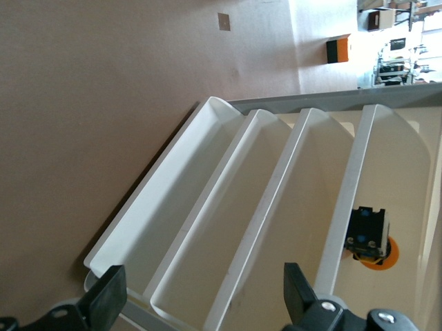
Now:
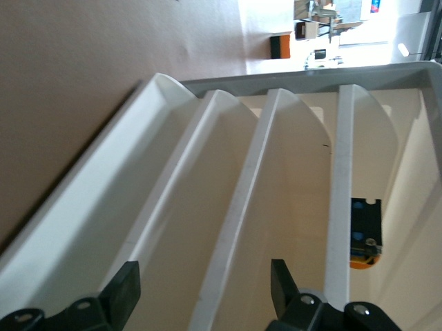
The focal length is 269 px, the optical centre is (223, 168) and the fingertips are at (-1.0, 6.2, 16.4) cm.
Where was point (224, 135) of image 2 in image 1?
[265, 144]
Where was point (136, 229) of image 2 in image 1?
[188, 221]
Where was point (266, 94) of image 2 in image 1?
[299, 113]
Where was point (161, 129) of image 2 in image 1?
[213, 141]
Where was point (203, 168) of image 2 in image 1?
[244, 175]
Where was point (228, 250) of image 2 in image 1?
[252, 241]
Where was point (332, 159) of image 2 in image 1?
[345, 172]
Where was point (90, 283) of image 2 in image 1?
[155, 259]
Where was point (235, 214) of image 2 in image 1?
[260, 214]
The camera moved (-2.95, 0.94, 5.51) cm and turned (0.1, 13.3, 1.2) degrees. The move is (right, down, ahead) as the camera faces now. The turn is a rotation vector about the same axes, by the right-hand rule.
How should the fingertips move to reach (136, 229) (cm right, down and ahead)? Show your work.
Match in image 1: (188, 221)
Lens distortion: small, but the point shifts too little to triangulate reliably
Estimated depth ≈ 19.6 cm
Right of the camera = (x − centre x) × depth ÷ focal length = (136 − 223) × 19.6 ÷ 269 = -6.3 cm
Down from the camera = (y − centre y) × depth ÷ focal length = (229 − 168) × 19.6 ÷ 269 = 4.4 cm
Offset = (right, down, depth) − fingertips = (-6.3, 4.4, 19.6) − (-1.0, 6.2, 16.4) = (-5.3, -1.8, 3.2) cm
Between the fingers? no
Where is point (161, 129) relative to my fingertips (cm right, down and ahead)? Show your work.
Match in image 1: (213, 141)
Lens distortion: small
With the camera's turn undone = (213, 141) rotated by (-0.1, -13.3, -1.2) degrees = (148, 141)
Disparity in x = 148 − 161 = -13 px
Pixels from centre = 148 − 223 = -75 px
Depth = (focal length × move right − pixels from centre × move ahead) ÷ disparity = (269 × (-2.95) − (-75) × 5.51) ÷ (-13) = (-793.55 − (-413.25)) ÷ (-13) = -380.3 ÷ (-13) = 29.3 cm
Right of the camera = (x − centre x) × depth ÷ focal length = (161 − 223) × 29.3 ÷ 269 = -6.8 cm
Down from the camera = (y − centre y) × depth ÷ focal length = (129 − 168) × 29.3 ÷ 269 = -4.2 cm
Offset = (right, down, depth) − fingertips = (-6.8, -4.2, 29.3) − (-1.0, 6.2, 16.4) = (-5.8, -10.4, 12.9) cm
Between the fingers? no
